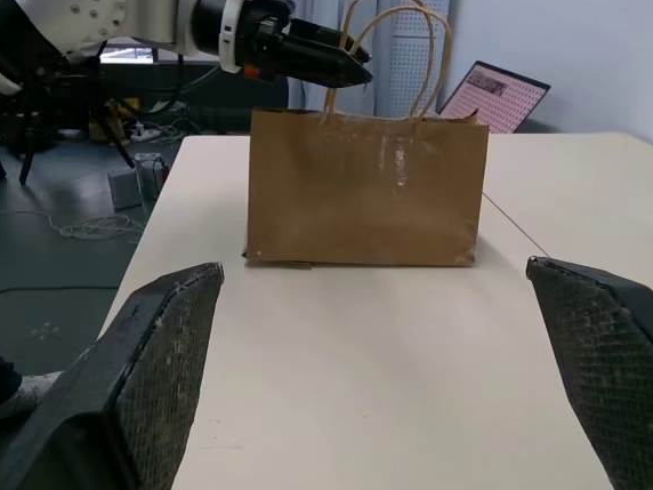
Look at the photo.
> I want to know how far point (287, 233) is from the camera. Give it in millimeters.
376
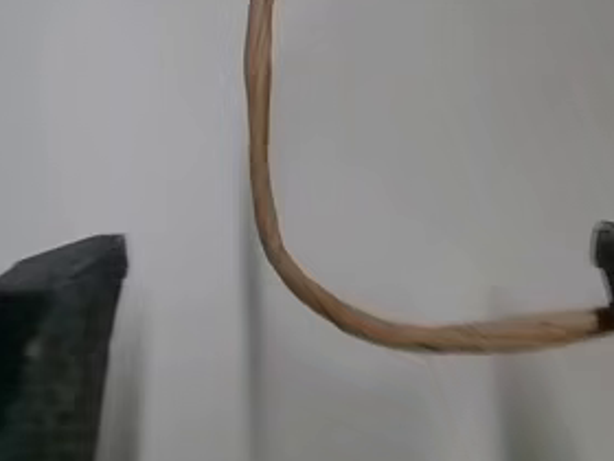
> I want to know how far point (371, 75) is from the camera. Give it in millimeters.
146
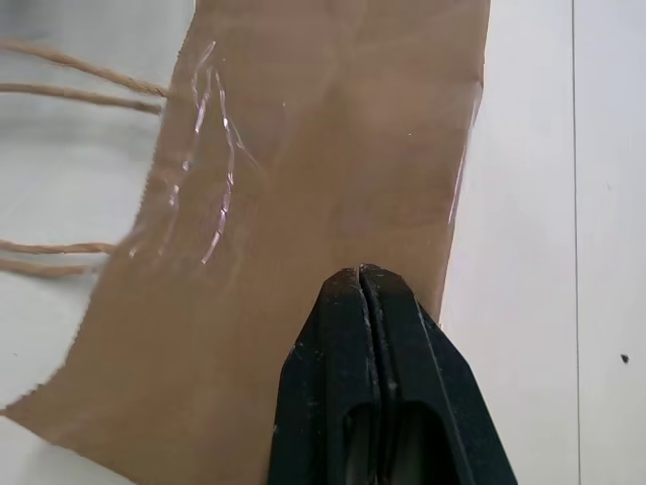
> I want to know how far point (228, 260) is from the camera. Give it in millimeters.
109
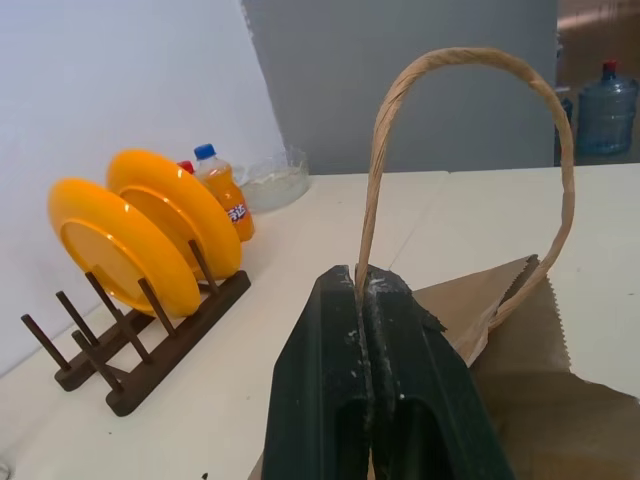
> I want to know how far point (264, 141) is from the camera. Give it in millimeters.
861
